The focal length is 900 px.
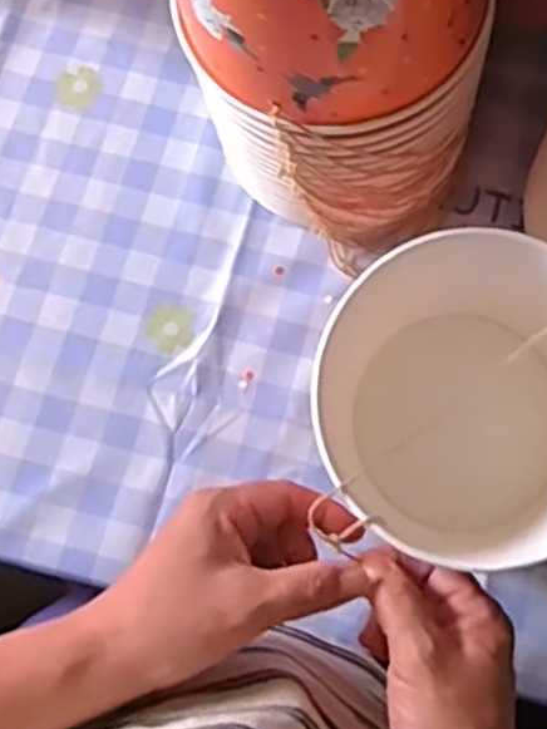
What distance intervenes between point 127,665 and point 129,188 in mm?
326

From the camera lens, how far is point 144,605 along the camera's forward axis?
41.5 cm

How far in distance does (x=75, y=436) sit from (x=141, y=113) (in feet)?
0.729

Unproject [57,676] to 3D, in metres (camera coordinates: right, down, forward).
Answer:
(-0.085, 0.122, 0.406)

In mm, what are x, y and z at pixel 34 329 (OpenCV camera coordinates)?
(-153, -27, 612)

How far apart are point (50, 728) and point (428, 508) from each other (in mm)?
260

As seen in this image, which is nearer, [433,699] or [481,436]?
[433,699]

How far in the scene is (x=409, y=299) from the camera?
1.831 feet

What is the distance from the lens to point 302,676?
0.454 m

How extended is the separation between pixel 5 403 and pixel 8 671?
9.17 inches

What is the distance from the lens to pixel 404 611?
1.377 feet

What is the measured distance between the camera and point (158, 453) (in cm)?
59.3

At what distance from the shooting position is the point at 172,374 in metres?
0.599

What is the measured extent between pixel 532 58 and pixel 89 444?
401mm

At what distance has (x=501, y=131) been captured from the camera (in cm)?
61.0

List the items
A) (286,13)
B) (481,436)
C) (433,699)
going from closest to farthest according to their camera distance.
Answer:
(286,13)
(433,699)
(481,436)

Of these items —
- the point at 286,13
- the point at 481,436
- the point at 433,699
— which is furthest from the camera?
the point at 481,436

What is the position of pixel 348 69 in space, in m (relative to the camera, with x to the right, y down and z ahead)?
(0.032, -0.129, 0.377)

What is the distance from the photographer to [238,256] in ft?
1.983

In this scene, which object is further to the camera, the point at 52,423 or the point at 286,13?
the point at 52,423

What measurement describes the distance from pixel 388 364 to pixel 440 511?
96mm

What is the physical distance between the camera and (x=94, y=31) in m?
0.643
